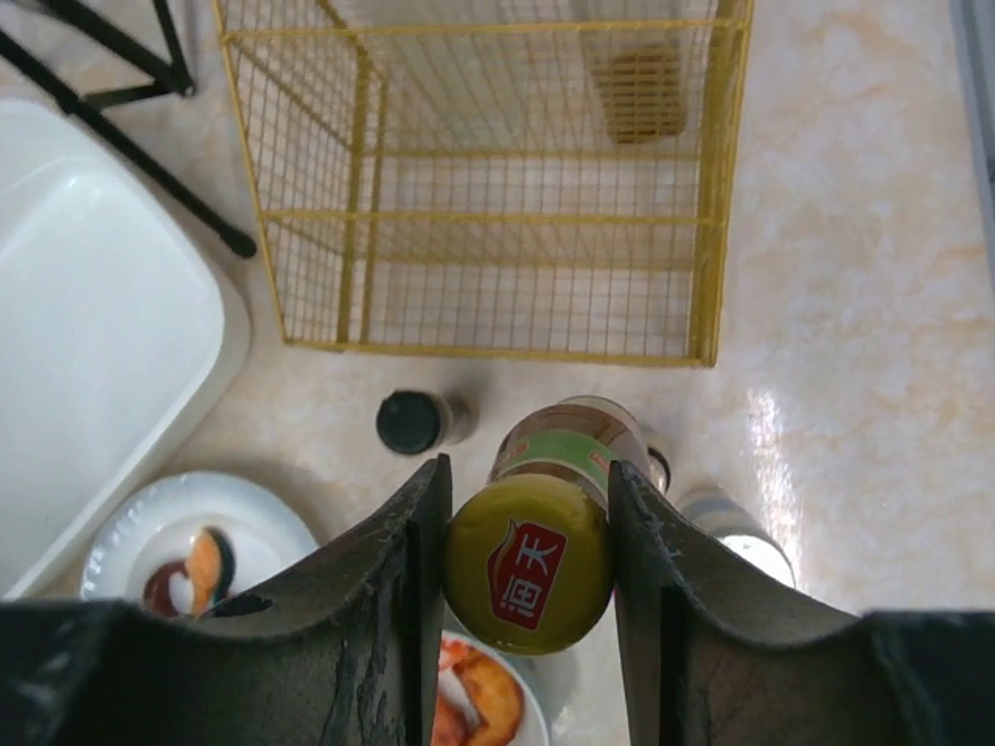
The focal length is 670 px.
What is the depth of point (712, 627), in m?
0.060
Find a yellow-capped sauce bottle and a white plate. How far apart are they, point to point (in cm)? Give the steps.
Yellow-capped sauce bottle: at (529, 555), depth ≈ 11.9 cm
White plate: at (195, 501), depth ≈ 50.3 cm
Offset across the image ≈ 27.1 cm
Depth offset = 50.3 − 11.9 = 38.4 cm
Straight-line distance = √(offset across the image² + depth offset²) = √(27.1² + 38.4²) = 47.0 cm
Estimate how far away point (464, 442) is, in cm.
51.4
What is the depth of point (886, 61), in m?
0.478
